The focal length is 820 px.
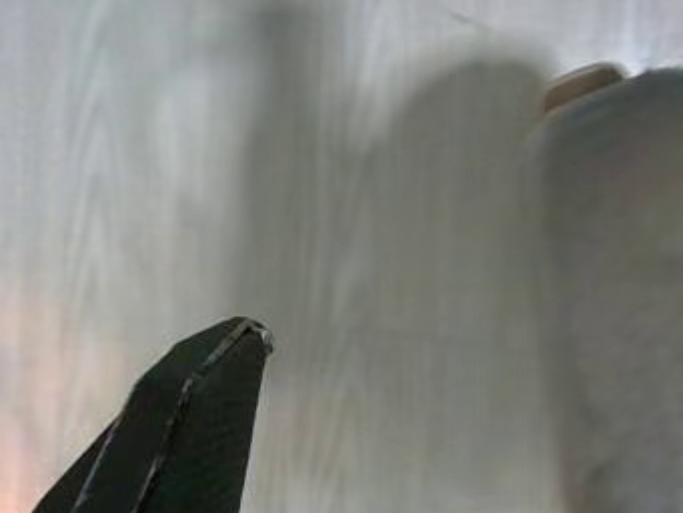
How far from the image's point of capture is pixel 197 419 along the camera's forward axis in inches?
3.44

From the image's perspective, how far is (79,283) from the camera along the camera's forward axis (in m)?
0.577

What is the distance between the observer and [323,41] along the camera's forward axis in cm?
52.0

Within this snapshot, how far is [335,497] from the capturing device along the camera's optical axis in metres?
0.566

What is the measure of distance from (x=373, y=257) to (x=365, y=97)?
102mm

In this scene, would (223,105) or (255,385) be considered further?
(223,105)

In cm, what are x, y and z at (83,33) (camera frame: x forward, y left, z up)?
(55.0, 16.3, 14.3)

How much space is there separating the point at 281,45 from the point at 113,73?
112 mm

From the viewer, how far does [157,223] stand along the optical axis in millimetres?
559

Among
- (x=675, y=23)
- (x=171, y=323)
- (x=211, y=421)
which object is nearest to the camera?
(x=211, y=421)

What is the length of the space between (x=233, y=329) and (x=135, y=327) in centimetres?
48.7

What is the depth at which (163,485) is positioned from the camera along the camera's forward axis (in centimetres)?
7.9

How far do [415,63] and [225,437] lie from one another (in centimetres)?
44.1

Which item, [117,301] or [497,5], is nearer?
[497,5]

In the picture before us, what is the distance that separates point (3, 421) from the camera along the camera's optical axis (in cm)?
60.9

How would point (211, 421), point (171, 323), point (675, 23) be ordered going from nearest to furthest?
1. point (211, 421)
2. point (675, 23)
3. point (171, 323)

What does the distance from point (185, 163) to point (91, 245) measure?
3.41 inches

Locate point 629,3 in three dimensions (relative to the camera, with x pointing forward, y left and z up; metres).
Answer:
(0.479, -0.175, 0.155)

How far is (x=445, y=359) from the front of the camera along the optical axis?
1.750 feet

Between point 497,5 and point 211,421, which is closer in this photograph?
point 211,421

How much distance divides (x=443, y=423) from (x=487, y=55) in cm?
24.2

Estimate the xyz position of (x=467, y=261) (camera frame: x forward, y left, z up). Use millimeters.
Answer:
(520, -81, -3)

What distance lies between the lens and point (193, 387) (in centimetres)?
8.8
